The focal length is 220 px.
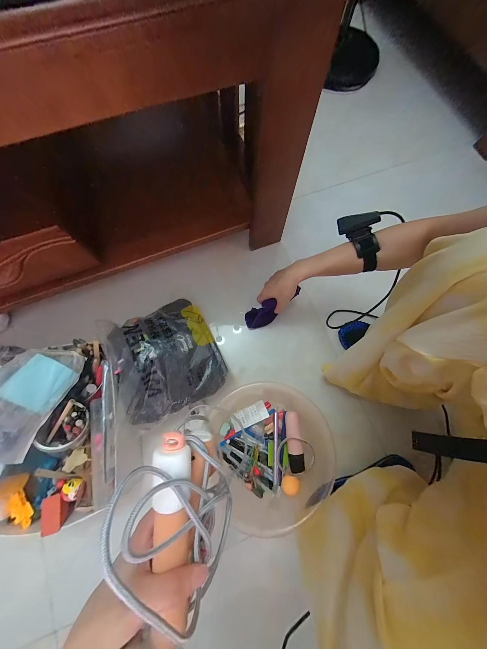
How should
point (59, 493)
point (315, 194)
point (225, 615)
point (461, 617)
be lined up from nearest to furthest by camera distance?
point (461, 617)
point (59, 493)
point (225, 615)
point (315, 194)

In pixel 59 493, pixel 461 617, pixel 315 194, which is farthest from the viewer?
pixel 315 194

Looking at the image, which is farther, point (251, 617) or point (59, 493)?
point (251, 617)

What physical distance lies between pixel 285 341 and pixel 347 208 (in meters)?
0.68

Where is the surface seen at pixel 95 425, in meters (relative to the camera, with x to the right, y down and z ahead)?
(-0.284, 0.194, 0.428)

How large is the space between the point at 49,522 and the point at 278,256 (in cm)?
77.6

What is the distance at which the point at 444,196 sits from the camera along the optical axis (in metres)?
0.94

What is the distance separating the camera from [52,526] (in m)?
0.40

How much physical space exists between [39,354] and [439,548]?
0.59 meters

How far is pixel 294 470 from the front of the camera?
505 mm

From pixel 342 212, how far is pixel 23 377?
1.07 metres

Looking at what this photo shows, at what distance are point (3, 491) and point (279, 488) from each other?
0.54m

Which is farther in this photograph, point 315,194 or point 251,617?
point 315,194

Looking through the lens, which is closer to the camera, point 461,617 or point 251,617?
point 461,617

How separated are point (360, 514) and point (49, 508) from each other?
1.778ft

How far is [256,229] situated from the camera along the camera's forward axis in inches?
25.21

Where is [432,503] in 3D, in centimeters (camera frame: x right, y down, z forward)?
(25.1, 23.8, 29.7)

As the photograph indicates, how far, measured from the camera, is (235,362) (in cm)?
60.1

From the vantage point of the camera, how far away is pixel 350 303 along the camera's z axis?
25.04 inches

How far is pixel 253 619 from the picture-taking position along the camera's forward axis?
0.47 m

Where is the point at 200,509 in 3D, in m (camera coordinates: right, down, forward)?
(-0.040, 0.169, 0.204)

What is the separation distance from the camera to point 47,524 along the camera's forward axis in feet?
1.30

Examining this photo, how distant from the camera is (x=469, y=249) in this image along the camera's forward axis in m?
0.21
